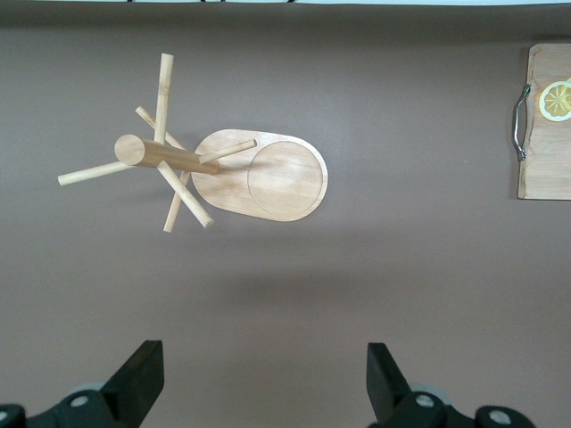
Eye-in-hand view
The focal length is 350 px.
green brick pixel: not visible
depth reading for the wooden rack near x=169, y=156: 31.8 centimeters
point x=410, y=175 depth value: 54.9 centimeters
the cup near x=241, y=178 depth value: not in this picture
bamboo cutting board pixel: x=542, y=152
